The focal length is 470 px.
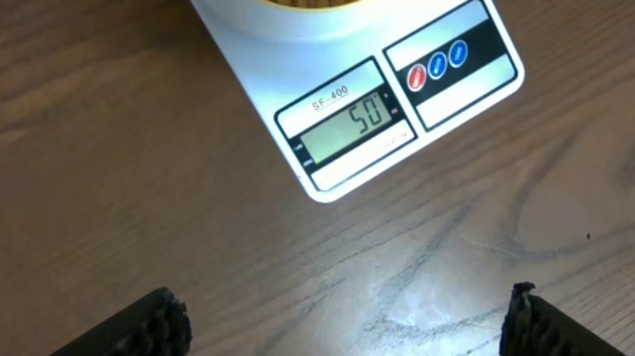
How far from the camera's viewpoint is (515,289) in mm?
288

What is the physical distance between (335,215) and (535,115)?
5.64 inches

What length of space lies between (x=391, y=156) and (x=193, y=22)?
0.144m

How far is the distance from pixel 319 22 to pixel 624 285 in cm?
26.0

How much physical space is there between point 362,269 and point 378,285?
14 mm

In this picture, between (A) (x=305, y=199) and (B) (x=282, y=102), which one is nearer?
(B) (x=282, y=102)

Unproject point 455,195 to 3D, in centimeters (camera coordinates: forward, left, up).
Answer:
(29.0, -8.8, -1.1)

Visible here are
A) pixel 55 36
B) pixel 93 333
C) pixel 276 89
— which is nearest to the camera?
pixel 93 333

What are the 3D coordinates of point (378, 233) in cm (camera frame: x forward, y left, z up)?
(29.1, -3.8, -3.5)

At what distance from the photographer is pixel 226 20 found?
0.244 meters

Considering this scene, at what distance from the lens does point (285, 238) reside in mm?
290

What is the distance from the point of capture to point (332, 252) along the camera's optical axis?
0.955ft

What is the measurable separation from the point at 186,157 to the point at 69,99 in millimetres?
77

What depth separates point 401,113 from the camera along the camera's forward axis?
269 mm

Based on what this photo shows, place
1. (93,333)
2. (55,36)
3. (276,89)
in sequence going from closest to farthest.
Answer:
1. (93,333)
2. (276,89)
3. (55,36)

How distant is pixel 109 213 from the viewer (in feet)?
0.947

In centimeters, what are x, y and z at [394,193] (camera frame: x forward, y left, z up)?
(28.9, -4.8, -1.0)

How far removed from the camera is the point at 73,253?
29.0 centimetres

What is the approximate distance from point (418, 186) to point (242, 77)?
0.125 metres

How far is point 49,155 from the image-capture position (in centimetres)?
28.7

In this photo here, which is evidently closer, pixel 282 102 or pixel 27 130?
pixel 282 102

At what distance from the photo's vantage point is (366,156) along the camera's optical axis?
27.2 cm

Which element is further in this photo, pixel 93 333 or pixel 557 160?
pixel 557 160
